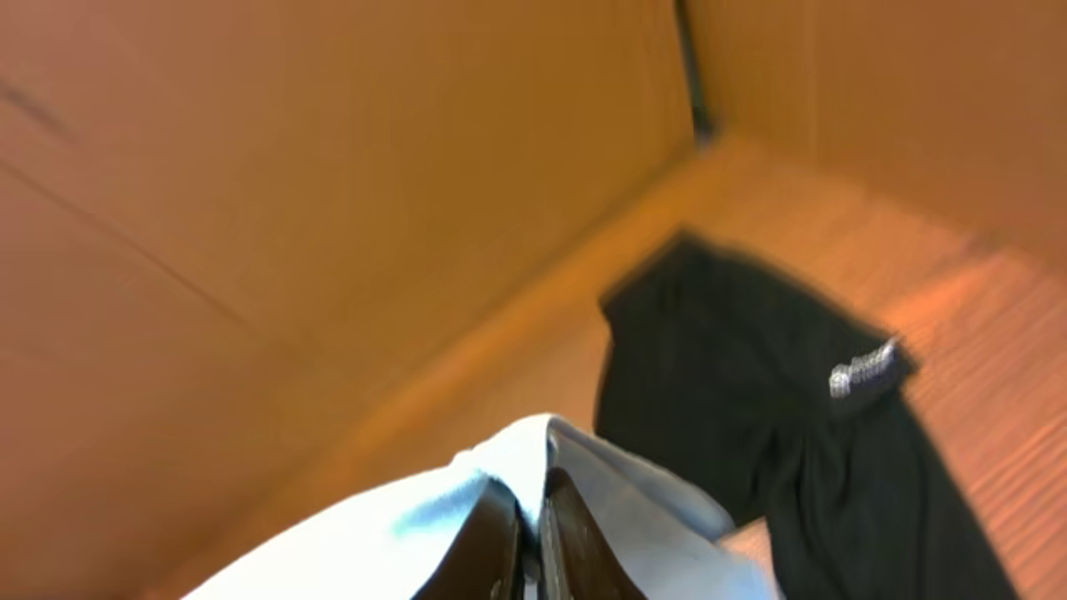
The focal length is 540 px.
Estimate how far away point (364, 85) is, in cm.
53.5
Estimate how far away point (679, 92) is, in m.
0.77
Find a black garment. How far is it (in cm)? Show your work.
Pixel: (721, 405)
Endpoints: (749, 521), (897, 349)
Apparent size = sqrt((897 - 749)^2 + (521 - 349)^2) = 227 px
Real size: about 22.9 cm
Depth = focal length * real size / apparent size = 540 * 22.9 / 227 = 54.5 cm
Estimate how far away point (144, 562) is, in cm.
76.2
